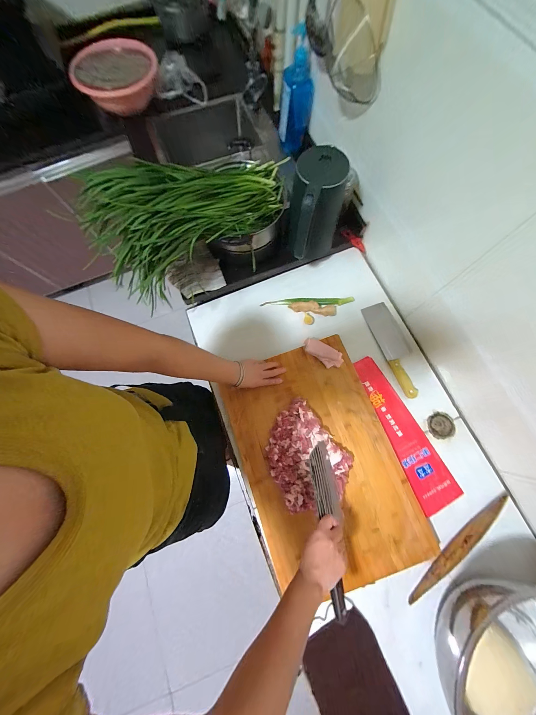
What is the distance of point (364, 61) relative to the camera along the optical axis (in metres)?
0.476

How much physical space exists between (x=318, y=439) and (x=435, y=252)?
3.045ft

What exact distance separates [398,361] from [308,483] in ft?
1.338

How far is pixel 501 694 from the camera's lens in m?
0.454

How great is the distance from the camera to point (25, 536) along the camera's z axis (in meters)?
0.176

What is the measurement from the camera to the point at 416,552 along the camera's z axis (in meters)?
0.532

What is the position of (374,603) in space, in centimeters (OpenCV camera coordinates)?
(24.8, 57.4, 55.0)

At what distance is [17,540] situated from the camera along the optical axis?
17.2 centimetres

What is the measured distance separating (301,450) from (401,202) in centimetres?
94.9

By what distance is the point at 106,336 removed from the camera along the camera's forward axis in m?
0.318

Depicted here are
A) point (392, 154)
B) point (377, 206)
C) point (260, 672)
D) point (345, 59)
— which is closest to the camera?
point (260, 672)

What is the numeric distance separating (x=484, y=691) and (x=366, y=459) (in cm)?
45.9

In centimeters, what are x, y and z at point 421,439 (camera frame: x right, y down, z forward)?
(40.4, 21.4, 61.8)

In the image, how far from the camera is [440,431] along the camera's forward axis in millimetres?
631

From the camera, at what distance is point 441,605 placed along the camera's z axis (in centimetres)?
51.4

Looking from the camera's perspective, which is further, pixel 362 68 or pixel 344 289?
pixel 344 289

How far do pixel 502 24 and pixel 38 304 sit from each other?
98.1 centimetres

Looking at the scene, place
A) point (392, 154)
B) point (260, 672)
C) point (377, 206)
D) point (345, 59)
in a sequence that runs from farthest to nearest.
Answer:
point (377, 206), point (392, 154), point (345, 59), point (260, 672)

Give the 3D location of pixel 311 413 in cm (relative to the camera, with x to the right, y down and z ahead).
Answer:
(11.2, 14.3, 60.4)

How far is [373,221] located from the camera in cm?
95.5

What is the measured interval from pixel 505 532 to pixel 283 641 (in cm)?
60.7

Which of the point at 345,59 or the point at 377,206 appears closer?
the point at 345,59

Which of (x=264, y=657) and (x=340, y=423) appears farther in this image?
(x=340, y=423)
